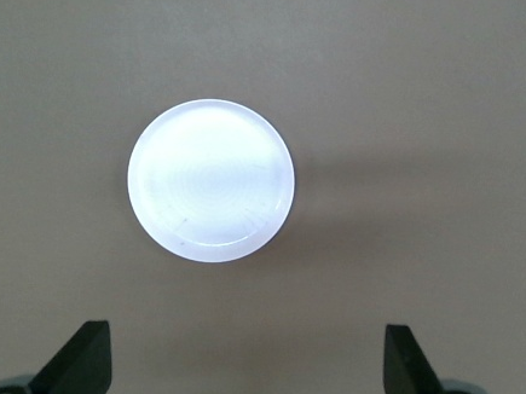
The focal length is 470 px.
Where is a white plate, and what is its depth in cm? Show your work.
Position in the image: (211, 163)
Edges: (128, 180), (294, 180)
Span in the image = 294 - 128 = 166 px
Actual span ≈ 18.5 cm
Distance = focal length · actual span / span in the image = 470 · 18.5 / 166 = 52.4 cm
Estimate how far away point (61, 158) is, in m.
0.53
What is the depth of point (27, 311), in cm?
55.2
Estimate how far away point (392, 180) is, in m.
0.54
